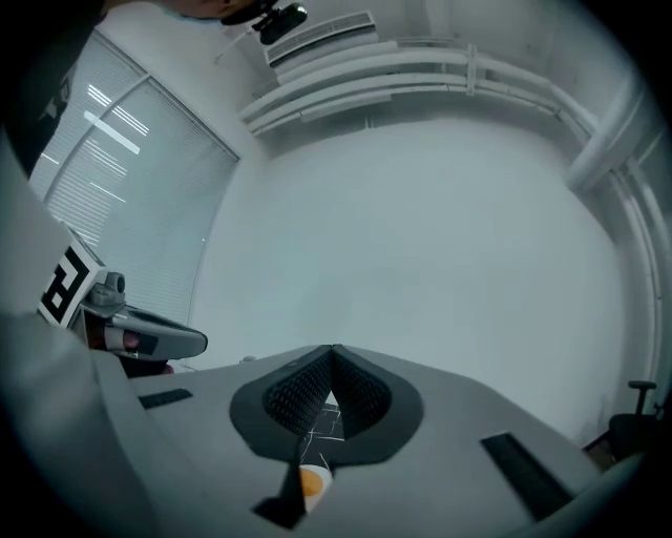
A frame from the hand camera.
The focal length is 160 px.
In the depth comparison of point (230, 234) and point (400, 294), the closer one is point (400, 294).
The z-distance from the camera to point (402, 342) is 0.645 m.
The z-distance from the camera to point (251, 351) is 0.883 m.
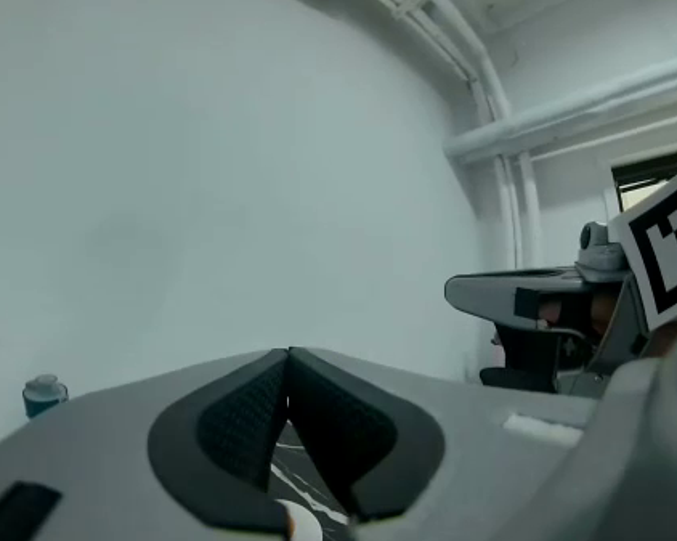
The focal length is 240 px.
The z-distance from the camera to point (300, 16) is 0.870 m.
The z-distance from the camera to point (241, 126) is 0.719 m.
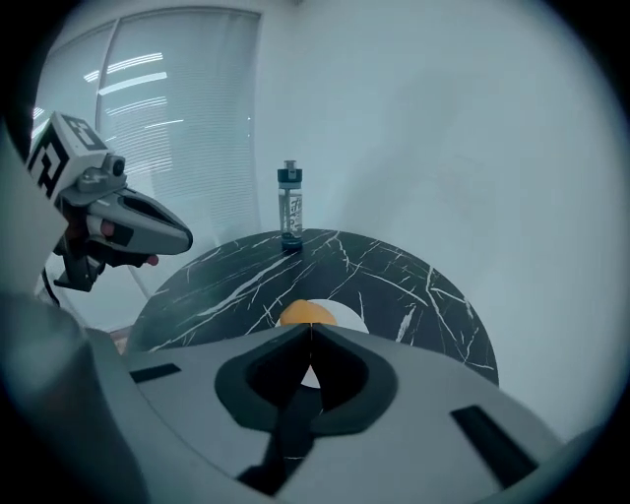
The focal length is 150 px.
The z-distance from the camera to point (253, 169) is 1.011 m.
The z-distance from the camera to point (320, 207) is 0.782 m.
